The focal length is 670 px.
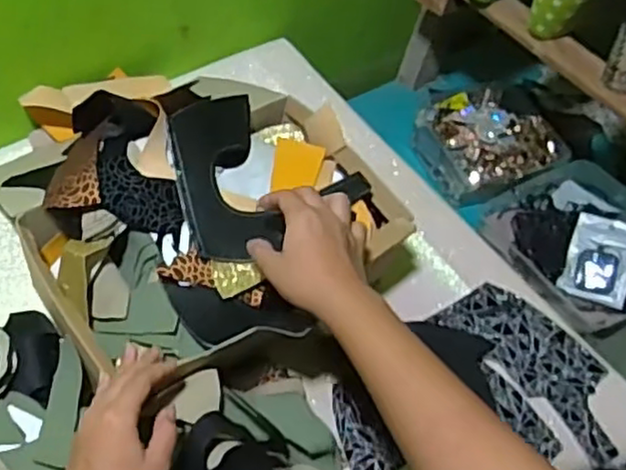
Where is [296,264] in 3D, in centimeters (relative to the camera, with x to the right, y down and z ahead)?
(-1.6, 2.2, 51.8)

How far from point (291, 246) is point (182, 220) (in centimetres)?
14.7

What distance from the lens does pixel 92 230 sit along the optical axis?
60.4 centimetres

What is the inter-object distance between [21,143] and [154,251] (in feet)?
0.860

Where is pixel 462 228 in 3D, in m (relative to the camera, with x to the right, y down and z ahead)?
(0.149, -0.007, 0.770)

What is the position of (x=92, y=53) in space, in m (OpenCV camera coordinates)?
(-0.256, -0.211, 0.747)

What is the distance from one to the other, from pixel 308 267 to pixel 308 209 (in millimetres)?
52

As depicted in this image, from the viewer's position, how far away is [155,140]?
2.058ft

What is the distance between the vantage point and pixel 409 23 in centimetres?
104.0

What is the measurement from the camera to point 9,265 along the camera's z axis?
26.60 inches

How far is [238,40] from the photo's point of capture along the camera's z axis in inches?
34.62

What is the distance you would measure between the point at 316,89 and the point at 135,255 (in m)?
0.354

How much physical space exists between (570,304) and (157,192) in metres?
0.503

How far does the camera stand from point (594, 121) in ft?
3.664

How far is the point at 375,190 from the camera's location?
67.3 centimetres

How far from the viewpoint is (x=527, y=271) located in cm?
87.5

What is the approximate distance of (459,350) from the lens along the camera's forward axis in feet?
2.312
